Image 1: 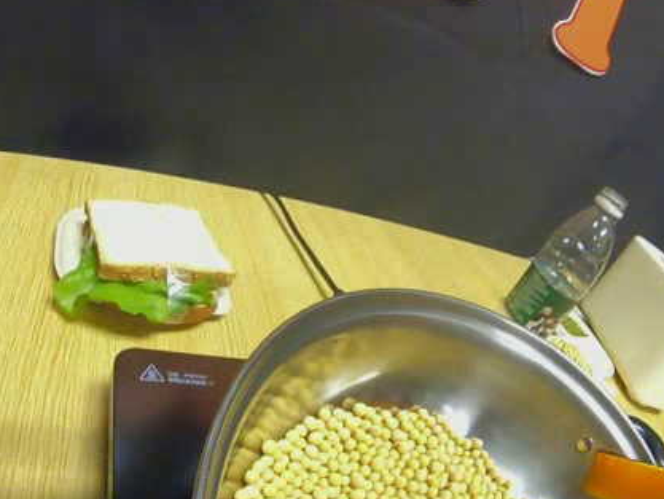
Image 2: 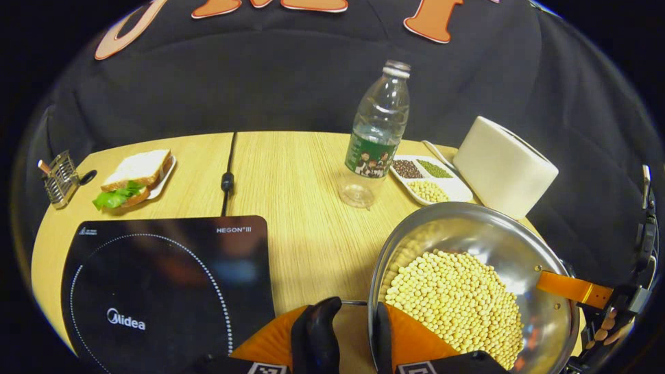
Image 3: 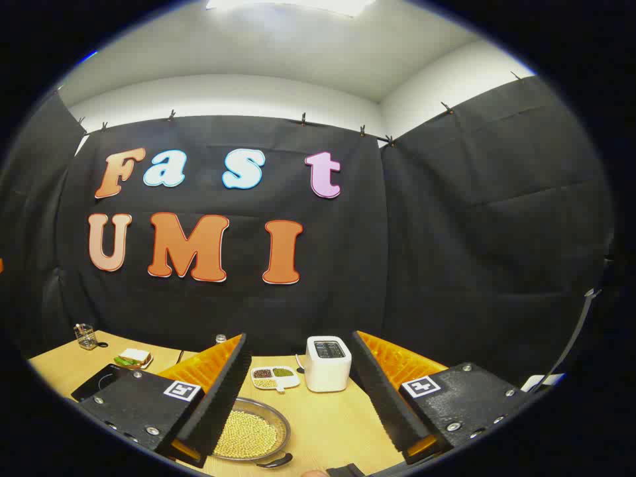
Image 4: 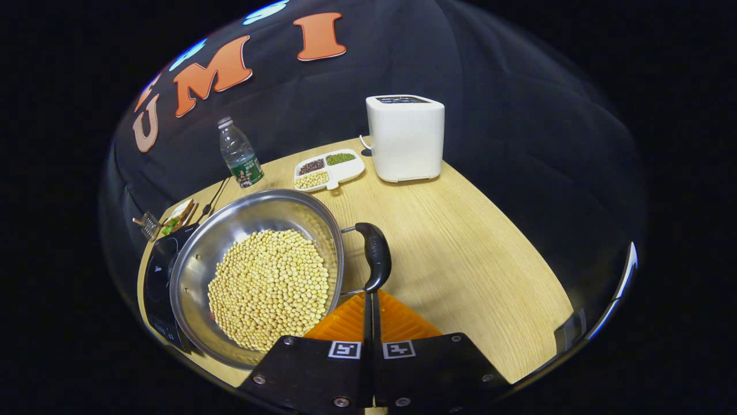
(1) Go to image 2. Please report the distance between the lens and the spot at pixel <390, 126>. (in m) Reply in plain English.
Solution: That's 0.238 m.
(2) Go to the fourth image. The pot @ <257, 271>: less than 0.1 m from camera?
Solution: no
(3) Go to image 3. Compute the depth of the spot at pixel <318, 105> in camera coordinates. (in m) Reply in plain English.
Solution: About 1.747 m.
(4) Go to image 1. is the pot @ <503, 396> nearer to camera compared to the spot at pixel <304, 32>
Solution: yes
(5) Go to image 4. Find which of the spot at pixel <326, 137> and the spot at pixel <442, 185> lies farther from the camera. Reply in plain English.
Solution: the spot at pixel <326, 137>
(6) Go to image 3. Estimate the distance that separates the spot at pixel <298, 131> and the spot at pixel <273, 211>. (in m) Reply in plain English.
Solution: Looks like 0.520 m.
